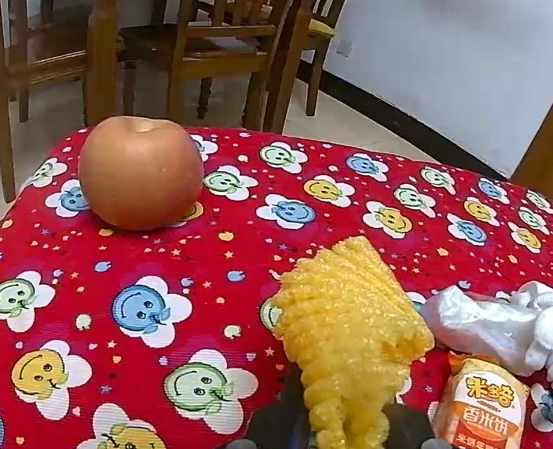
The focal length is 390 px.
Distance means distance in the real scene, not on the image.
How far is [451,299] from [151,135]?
0.179 m

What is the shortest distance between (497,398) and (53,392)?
0.194 meters

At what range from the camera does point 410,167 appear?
340 millimetres

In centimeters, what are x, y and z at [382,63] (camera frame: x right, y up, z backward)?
(50.4, 83.6, -181.5)

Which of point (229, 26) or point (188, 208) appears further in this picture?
point (229, 26)

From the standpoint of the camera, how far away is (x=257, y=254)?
0.219m

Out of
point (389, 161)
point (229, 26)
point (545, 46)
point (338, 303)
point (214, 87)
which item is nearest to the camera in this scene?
point (338, 303)

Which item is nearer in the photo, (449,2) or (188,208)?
(188,208)

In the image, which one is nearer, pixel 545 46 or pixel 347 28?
pixel 545 46

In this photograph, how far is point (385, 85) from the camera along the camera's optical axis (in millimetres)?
1844

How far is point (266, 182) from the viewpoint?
0.284m

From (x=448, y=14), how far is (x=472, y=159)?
69.6 cm

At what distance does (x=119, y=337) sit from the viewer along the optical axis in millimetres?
162

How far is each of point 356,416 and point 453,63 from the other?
71.39 inches

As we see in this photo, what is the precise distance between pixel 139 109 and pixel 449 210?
5.144 feet

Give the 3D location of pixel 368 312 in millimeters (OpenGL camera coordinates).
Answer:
(26, -25, -107)

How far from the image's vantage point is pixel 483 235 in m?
0.279

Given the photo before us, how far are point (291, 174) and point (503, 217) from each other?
0.199 meters

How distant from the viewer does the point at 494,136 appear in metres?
1.487

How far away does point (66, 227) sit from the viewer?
0.700 feet

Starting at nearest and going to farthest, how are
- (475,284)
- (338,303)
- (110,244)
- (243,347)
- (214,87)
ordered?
(338,303)
(243,347)
(110,244)
(475,284)
(214,87)

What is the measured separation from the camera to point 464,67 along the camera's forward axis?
1.494m

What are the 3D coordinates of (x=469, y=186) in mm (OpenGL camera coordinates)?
(184, 41, -342)
